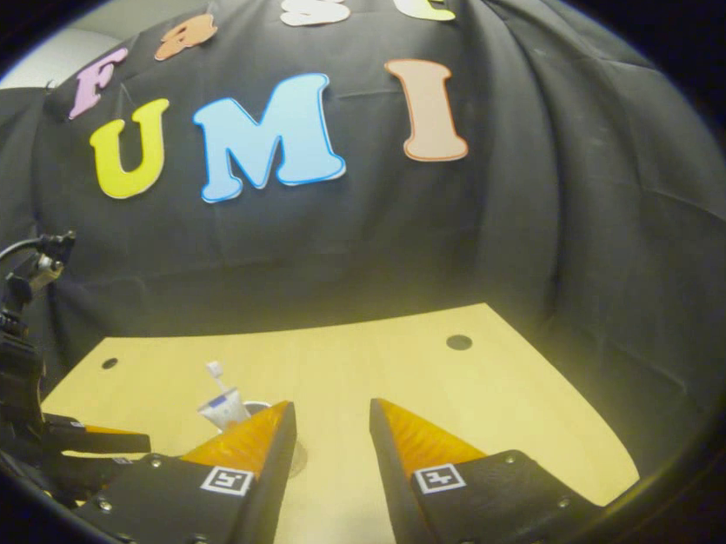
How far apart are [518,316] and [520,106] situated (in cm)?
63.5

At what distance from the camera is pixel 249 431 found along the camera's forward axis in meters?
0.099

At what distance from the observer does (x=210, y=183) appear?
1.849 ft

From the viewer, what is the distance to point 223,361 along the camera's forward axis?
508 millimetres

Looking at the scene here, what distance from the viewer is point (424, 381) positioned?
0.430 meters

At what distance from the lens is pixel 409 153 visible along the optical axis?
560 millimetres

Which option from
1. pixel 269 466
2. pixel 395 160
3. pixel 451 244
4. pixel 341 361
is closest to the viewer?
pixel 269 466

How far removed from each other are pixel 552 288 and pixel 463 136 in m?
0.496

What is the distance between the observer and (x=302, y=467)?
271mm

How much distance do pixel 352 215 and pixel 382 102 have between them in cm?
31.0

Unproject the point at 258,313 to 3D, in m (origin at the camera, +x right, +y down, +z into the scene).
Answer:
(-0.264, 0.119, 0.671)

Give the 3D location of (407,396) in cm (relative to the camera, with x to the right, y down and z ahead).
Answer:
(7.4, 22.1, 39.9)

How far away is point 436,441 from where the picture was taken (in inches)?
3.73

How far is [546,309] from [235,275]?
836 millimetres

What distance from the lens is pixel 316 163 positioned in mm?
561

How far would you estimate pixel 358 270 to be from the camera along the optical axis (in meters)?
0.645

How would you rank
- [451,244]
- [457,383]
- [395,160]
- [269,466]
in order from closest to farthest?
1. [269,466]
2. [457,383]
3. [395,160]
4. [451,244]

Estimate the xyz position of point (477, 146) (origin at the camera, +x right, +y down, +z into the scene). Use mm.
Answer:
(276, -335, 562)

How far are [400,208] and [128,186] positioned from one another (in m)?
0.720

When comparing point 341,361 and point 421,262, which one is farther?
point 421,262

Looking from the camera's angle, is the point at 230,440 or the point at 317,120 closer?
the point at 230,440

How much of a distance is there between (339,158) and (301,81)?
0.812 ft

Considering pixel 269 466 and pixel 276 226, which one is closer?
pixel 269 466
